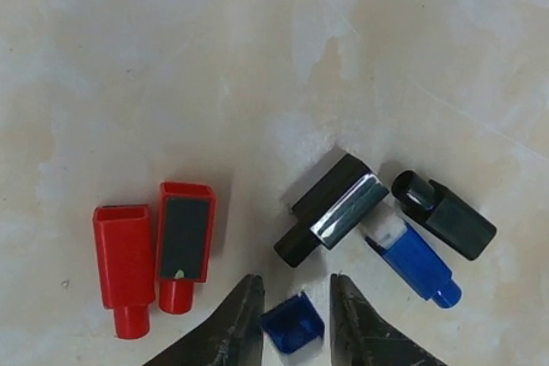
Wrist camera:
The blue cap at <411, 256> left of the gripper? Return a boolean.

False

